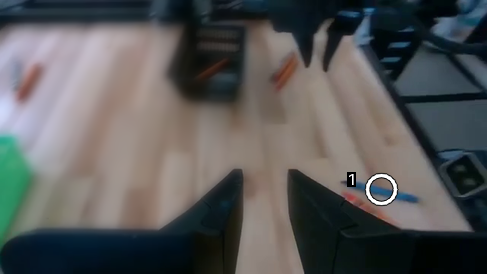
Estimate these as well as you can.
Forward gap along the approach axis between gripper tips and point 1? 0.17 m
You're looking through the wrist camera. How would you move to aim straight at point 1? right: 0.16 m and down: 0.11 m
